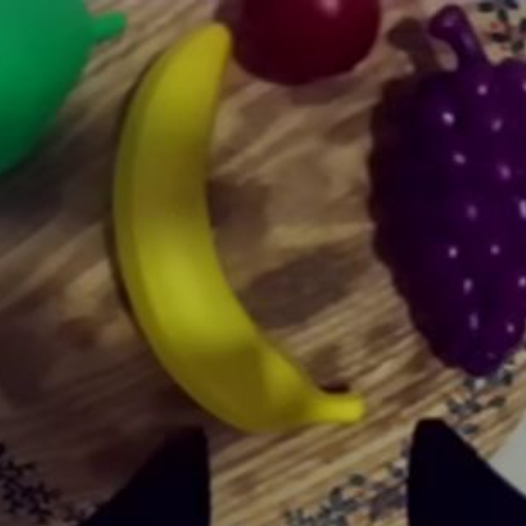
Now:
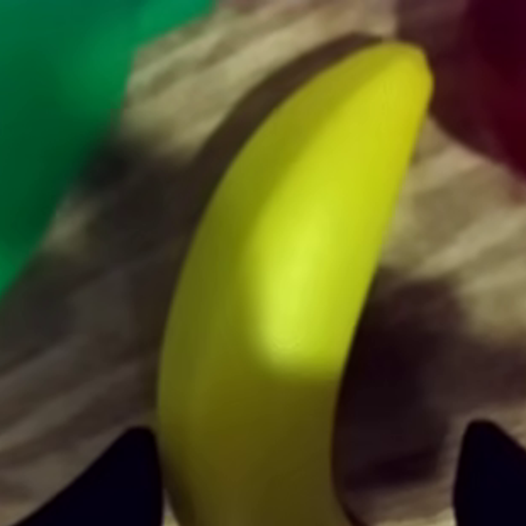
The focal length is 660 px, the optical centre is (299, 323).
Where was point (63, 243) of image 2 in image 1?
[55, 156]
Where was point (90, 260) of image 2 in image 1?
[70, 164]
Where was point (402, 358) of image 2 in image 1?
[254, 203]
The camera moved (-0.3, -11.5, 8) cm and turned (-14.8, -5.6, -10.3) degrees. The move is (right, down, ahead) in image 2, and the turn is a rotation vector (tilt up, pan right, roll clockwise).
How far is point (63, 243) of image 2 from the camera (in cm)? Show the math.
Match in image 1: (55, 156)
Lens distortion: too large to triangulate
Estimated depth ≈ 12.8 cm
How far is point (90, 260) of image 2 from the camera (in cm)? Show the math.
Match in image 1: (70, 164)
Lens distortion: too large to triangulate
Estimated depth ≈ 13.0 cm
